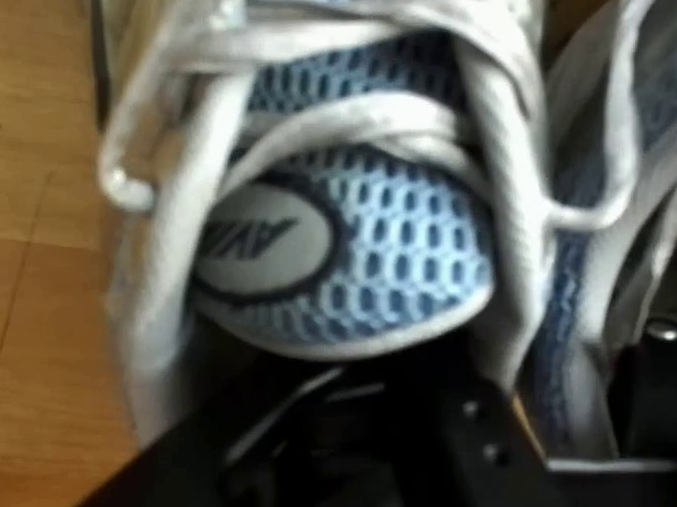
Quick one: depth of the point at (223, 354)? 12.1 cm
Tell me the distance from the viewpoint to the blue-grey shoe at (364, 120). 9.6 cm
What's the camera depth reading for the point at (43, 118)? 20.4 cm
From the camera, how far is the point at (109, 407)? 24.3 cm
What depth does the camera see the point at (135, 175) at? 10.6 cm
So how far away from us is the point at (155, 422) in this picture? 12.3 cm
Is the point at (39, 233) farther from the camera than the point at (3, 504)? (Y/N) N
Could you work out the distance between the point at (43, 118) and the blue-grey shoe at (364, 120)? 13.8 cm
